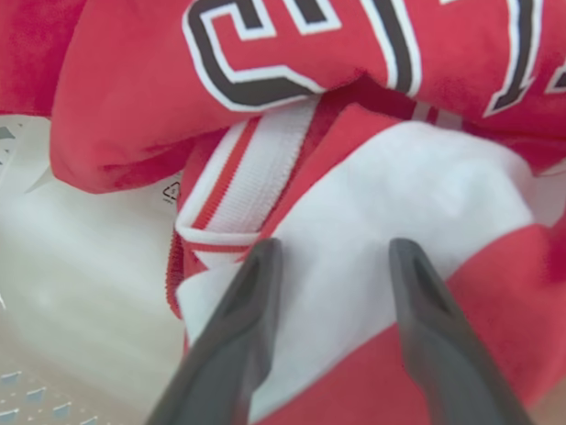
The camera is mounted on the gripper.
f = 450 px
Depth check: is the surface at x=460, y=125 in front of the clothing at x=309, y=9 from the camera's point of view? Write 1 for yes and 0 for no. 0
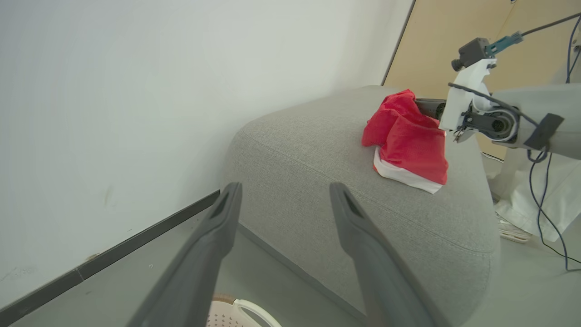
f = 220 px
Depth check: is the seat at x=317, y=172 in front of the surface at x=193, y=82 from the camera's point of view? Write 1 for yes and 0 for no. 1
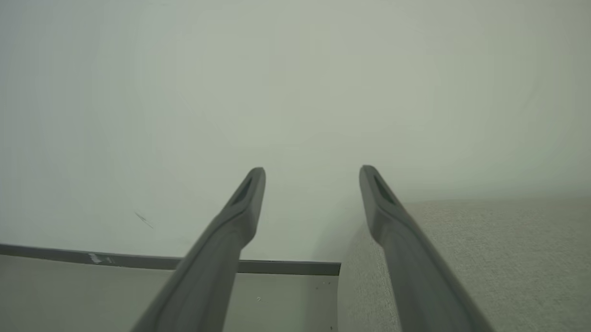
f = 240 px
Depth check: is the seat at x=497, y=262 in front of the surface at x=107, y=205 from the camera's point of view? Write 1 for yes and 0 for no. 1
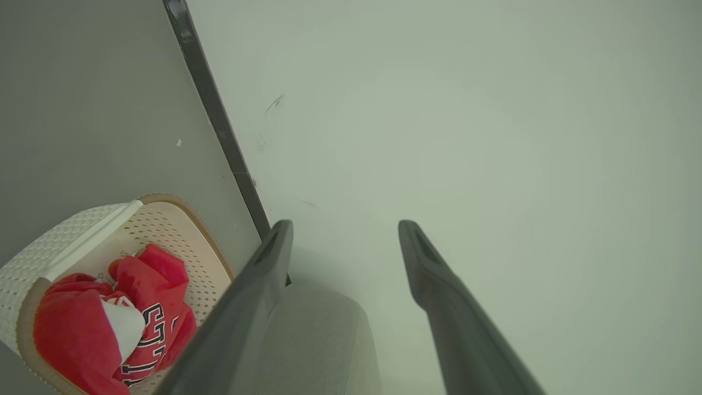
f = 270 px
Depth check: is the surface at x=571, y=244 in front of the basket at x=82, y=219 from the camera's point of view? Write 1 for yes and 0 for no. 0
